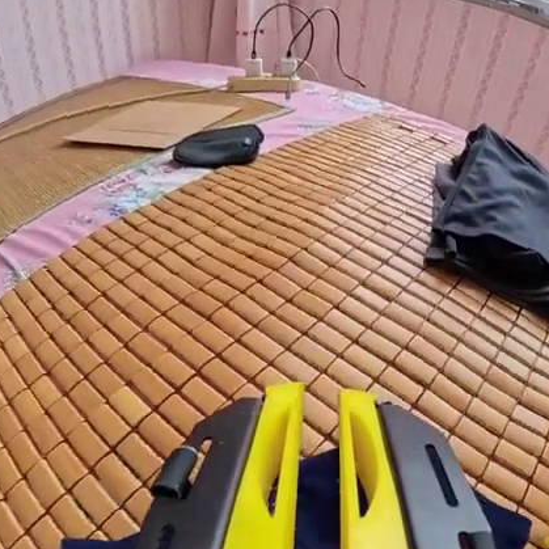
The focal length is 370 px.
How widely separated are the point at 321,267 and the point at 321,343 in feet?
0.335

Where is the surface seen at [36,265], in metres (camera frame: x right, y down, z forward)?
(-0.299, -0.029, 0.424)

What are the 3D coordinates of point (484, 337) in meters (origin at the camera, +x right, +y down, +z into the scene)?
(0.207, 0.053, 0.324)

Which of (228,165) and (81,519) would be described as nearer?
(81,519)

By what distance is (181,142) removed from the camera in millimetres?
647

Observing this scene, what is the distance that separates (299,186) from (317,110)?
14.92 inches

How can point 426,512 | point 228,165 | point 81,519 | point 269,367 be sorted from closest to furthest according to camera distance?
point 426,512
point 81,519
point 269,367
point 228,165

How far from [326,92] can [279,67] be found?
0.141 metres

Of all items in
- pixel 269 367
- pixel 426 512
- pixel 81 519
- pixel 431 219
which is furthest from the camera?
pixel 431 219

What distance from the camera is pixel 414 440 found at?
0.084 m

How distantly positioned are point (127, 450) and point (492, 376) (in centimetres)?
31.7

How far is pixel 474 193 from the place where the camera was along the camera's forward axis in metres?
0.433

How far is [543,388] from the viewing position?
0.274 meters

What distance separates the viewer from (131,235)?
452mm

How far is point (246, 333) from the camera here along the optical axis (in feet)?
1.073

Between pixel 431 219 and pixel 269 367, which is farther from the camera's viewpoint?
pixel 431 219

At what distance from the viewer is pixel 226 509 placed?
0.068 metres

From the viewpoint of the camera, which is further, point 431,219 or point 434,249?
point 431,219

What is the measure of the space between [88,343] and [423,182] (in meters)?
0.517

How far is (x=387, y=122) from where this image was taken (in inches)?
30.72

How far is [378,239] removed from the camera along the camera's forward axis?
1.436 ft

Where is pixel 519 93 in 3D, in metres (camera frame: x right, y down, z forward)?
(0.795, -0.690, 1.062)

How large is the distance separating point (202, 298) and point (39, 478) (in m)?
0.218
